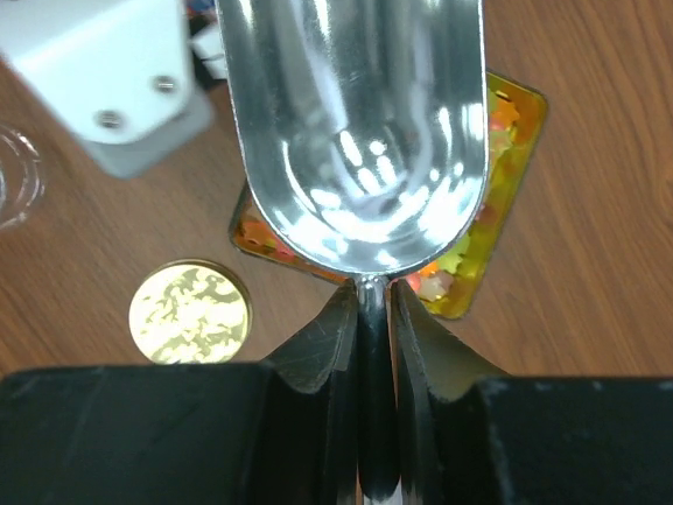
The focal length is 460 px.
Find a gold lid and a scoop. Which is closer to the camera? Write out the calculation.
Gold lid: at (190, 309), depth ≈ 32.9 cm
Scoop: at (353, 43), depth ≈ 11.2 cm
Comparison: 11.2 < 32.9
Closer: scoop
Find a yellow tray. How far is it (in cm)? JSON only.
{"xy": [447, 283], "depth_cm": 35.7}
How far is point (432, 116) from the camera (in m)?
0.12
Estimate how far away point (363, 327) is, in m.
0.11
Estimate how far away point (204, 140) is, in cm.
32.5
